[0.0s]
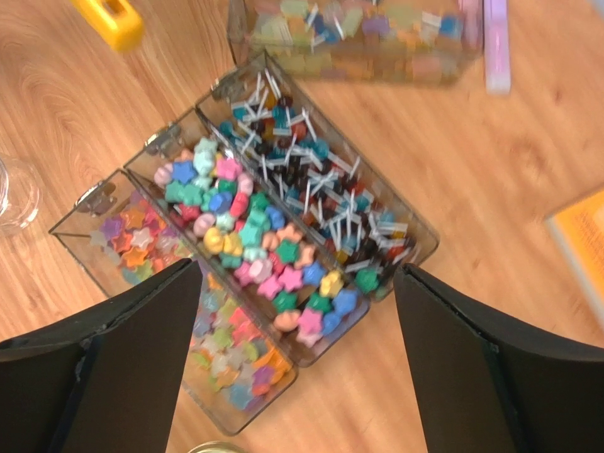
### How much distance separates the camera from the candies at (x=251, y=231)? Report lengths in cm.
36.8 cm.

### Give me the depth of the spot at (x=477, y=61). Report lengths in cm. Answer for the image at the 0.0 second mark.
41.9 cm.

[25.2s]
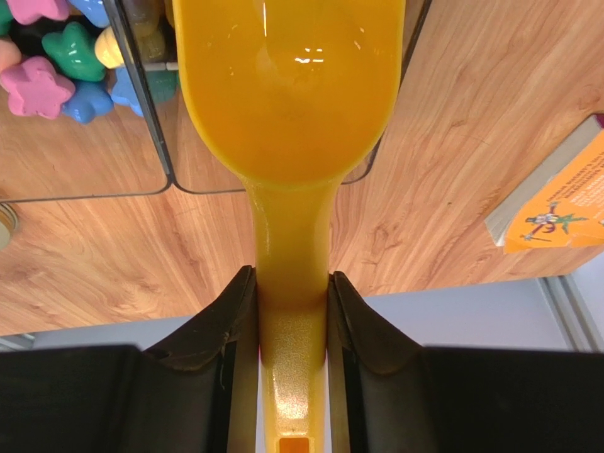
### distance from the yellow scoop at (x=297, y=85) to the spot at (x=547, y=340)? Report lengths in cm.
60.8 cm.

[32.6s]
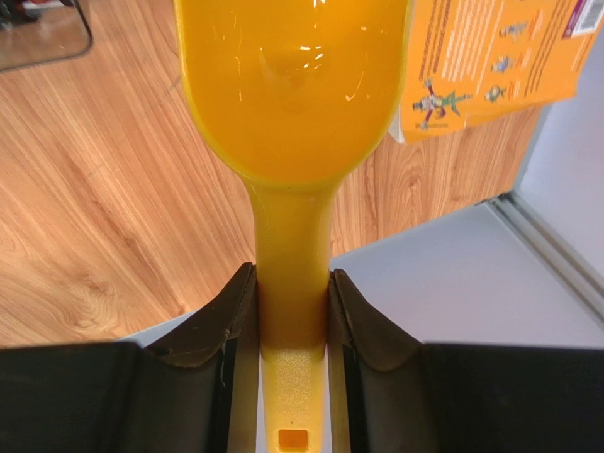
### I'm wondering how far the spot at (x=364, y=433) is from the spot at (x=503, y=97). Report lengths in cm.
38.5 cm.

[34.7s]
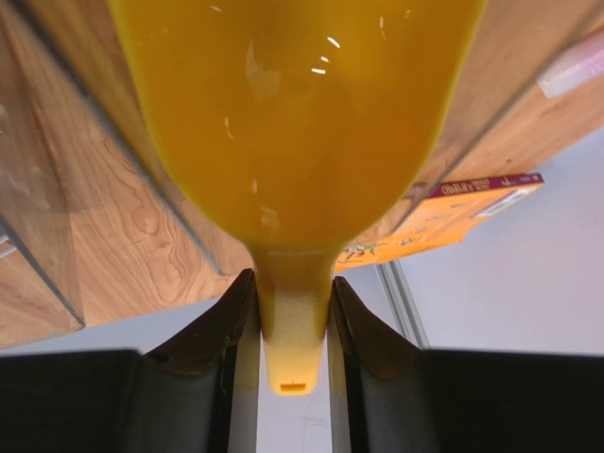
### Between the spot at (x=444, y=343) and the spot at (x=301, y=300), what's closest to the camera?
The spot at (x=301, y=300).

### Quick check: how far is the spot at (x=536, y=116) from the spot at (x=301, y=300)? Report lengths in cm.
23.4 cm.

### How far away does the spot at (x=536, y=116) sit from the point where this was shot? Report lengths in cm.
26.2 cm.

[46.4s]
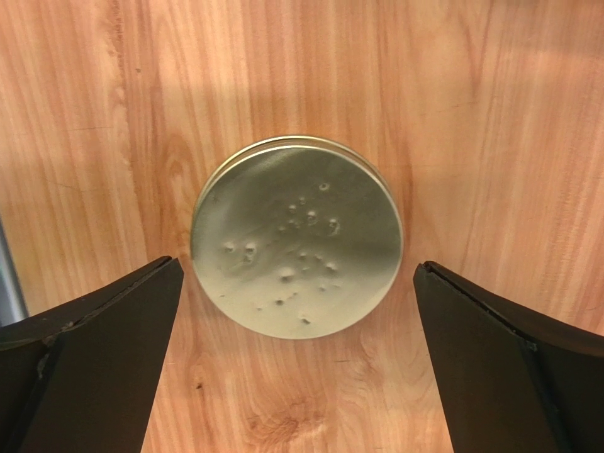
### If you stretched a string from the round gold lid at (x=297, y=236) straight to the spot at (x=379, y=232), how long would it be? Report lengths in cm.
3.1 cm.

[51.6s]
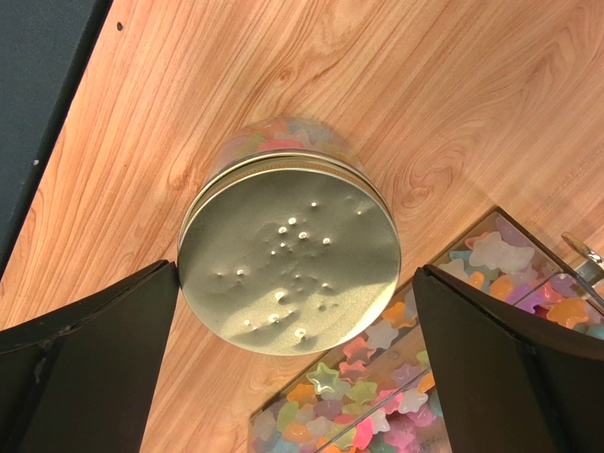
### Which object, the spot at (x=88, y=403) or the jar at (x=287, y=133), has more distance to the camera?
The jar at (x=287, y=133).

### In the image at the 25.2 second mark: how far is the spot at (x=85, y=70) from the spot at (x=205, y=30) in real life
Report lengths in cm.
9.5 cm.

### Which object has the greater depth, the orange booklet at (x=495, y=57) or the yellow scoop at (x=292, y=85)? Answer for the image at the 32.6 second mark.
The orange booklet.

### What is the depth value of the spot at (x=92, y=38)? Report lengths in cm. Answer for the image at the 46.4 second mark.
14.0 cm.

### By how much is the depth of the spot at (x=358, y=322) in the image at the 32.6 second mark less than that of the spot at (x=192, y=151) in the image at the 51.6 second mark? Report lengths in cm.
10.6 cm.

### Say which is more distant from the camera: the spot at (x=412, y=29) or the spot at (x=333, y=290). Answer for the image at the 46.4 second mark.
The spot at (x=333, y=290).

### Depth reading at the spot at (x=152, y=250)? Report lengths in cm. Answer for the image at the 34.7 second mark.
30.2 cm.

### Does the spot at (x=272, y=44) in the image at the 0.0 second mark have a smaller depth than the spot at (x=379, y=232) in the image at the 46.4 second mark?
No.

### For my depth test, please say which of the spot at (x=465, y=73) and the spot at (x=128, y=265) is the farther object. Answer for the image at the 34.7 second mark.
The spot at (x=128, y=265).

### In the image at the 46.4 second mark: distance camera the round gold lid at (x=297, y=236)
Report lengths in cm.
15.6 cm.

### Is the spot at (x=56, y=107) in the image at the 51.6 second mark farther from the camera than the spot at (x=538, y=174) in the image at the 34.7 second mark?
No.

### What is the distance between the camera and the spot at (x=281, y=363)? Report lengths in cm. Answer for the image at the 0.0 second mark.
36.6 cm.

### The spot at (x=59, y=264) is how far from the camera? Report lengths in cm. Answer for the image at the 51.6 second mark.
21.9 cm.

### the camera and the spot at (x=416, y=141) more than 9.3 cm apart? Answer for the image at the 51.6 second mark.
Yes.

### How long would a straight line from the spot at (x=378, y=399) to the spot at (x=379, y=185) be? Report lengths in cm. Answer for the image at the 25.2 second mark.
24.5 cm.

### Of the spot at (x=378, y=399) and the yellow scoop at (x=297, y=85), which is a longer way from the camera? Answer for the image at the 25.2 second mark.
The yellow scoop at (x=297, y=85).

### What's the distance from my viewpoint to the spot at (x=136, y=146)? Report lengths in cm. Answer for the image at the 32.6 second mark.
30.4 cm.

